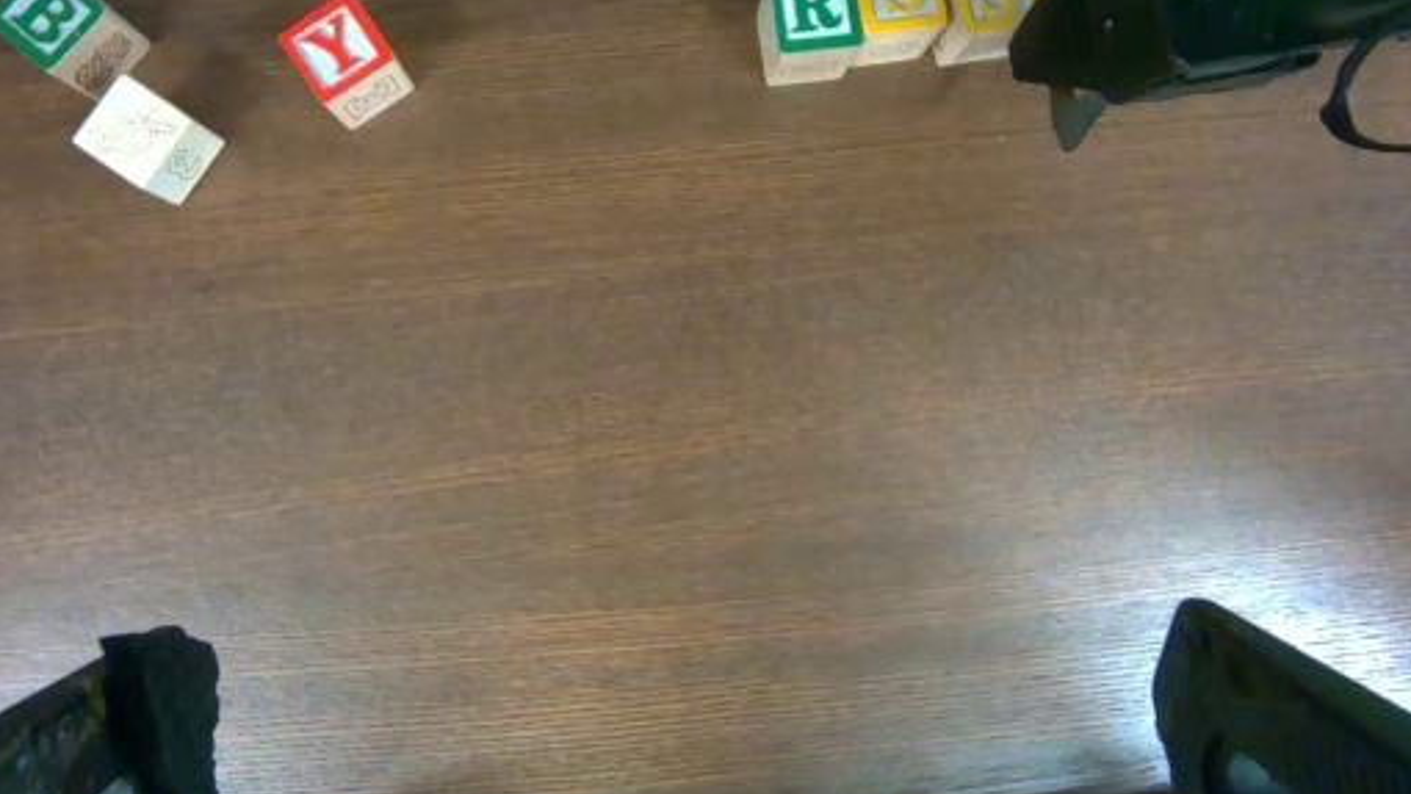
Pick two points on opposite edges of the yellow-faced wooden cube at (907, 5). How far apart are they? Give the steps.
True size ≈ 2.9 cm
Edges: (861, 5), (944, 5)
Size in pixels = 944 - 861 = 83 px
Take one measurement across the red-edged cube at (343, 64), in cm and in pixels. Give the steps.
True size ≈ 2.9 cm
Edges: (310, 87), (381, 39)
Size in pixels = √((381 - 310)² + (87 - 39)²) = 86 px
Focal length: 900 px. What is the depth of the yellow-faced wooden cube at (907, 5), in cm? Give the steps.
Depth = focal length × true size / size in pixels = 900 × 2.9 / 83 = 31.4 cm
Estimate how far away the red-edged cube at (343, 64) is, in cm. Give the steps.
Depth = focal length × true size / size in pixels = 900 × 2.9 / 86 = 30.3 cm
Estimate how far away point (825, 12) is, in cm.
31.3
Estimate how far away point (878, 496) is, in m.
0.333
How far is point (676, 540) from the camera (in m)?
0.330
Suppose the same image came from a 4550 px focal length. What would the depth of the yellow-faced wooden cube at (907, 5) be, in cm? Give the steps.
Depth = focal length × true size / size in pixels = 4550 × 2.9 / 83 = 159.0 cm
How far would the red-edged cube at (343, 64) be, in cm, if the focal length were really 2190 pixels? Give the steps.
Depth = focal length × true size / size in pixels = 2190 × 2.9 / 86 = 73.8 cm
